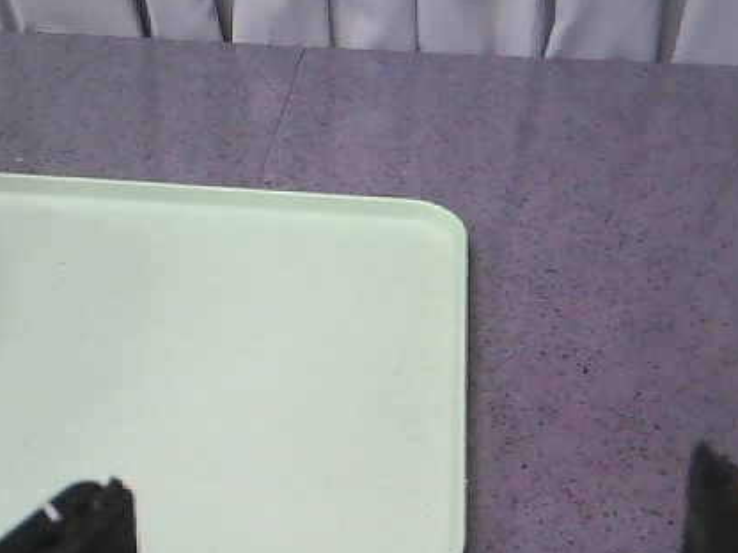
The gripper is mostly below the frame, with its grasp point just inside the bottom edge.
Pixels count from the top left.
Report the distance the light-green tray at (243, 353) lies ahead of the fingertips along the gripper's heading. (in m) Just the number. 0.285
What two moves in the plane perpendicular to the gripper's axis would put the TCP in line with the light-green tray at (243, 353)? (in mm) 74 left and 101 down
